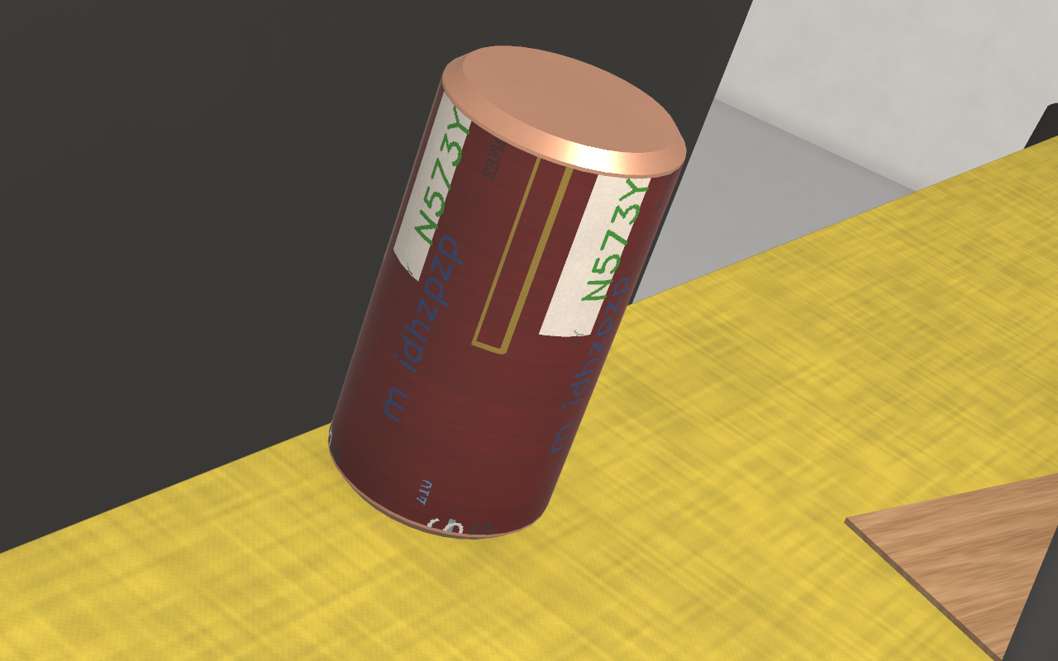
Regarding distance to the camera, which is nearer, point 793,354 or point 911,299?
point 793,354

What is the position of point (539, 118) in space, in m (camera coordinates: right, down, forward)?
(0.003, -0.052, 0.448)

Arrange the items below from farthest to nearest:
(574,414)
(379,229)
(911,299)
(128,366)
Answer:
(379,229)
(128,366)
(911,299)
(574,414)

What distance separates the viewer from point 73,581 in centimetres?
43.6

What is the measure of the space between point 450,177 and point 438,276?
1.03 inches

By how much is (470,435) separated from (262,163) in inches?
14.89

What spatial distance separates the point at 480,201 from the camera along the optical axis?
45.0 centimetres

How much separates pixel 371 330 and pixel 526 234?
6.1cm

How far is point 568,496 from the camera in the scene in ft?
1.758

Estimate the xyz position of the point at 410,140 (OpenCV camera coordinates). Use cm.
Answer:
(-5.9, -9.6, 91.4)

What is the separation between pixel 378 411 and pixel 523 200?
0.254ft

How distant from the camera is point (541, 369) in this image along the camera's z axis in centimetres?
47.1

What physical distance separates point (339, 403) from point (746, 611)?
5.07 inches

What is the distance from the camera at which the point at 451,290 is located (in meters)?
0.462

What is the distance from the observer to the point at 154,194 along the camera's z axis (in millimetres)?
777

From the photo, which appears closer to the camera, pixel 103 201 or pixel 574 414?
pixel 574 414

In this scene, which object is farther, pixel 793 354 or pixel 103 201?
pixel 103 201

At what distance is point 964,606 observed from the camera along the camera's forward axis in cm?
54.9

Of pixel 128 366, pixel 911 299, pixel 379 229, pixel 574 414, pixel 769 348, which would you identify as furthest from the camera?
pixel 379 229

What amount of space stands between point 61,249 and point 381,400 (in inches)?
12.17

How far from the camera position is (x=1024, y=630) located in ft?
1.653

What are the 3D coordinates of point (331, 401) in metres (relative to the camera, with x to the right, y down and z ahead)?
(-0.107, 0.039, 0.992)

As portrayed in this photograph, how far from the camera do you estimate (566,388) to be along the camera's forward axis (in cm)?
48.0
